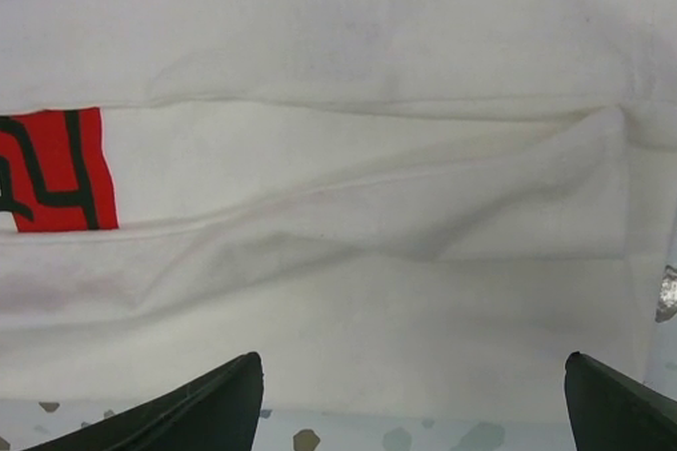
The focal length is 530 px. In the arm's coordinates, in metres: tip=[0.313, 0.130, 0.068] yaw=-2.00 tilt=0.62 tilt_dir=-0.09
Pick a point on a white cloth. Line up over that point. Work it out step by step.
White cloth: at (416, 262)
Going straight down, the gripper lands at: (448, 308)
Offset right in the picture: about -0.013 m
Offset up in the picture: about 0.018 m
Picture right, in the arm's axes = (cos(yaw), sin(yaw)) = (cos(-2.00), sin(-2.00)) = (-0.416, -0.909)
Picture up, in the arm's axes = (-sin(yaw), cos(yaw)) = (0.909, -0.416)
Move = offset right * picture right + offset up * picture up = -0.013 * (-0.416, -0.909) + 0.018 * (0.909, -0.416) = (0.022, 0.004) m
New position = tip + move = (0.313, 0.130) + (0.022, 0.004) = (0.335, 0.134) m
Distance to move = sqrt(0.022^2 + 0.004^2) = 0.022 m
Lined up before moving (within 0.02 m)? 0.022 >= 0.02, so no
